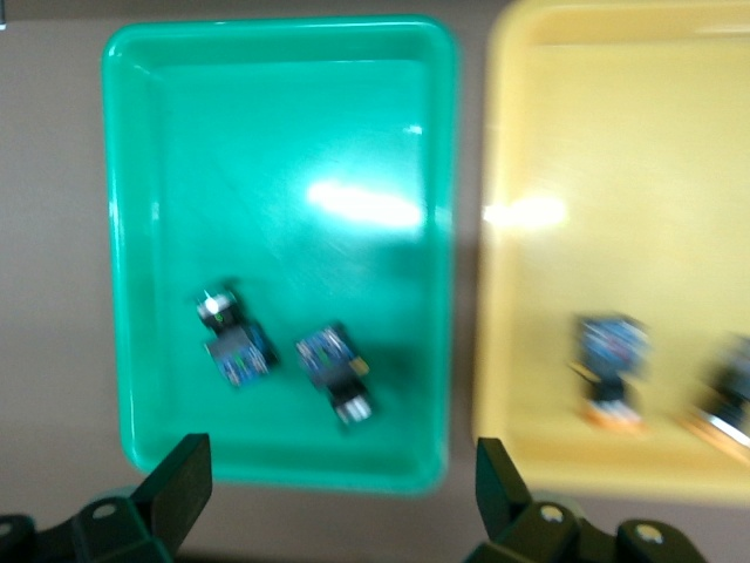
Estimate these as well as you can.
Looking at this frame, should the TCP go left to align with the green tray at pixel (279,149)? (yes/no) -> Yes
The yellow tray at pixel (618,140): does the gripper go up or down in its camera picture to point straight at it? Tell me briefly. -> Up.
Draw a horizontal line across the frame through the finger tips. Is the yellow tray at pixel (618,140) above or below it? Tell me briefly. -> The yellow tray at pixel (618,140) appears above the finger tips in the frame.
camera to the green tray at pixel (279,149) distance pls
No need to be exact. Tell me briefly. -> Its depth is about 341mm.
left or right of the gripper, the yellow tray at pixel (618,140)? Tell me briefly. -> The answer is right.
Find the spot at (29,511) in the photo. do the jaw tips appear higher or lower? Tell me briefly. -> The jaw tips are higher in the photo.
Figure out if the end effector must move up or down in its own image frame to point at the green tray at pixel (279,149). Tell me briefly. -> Up in the wrist-cam view.
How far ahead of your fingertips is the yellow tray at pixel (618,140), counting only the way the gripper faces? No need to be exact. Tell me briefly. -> Roughly 168mm.
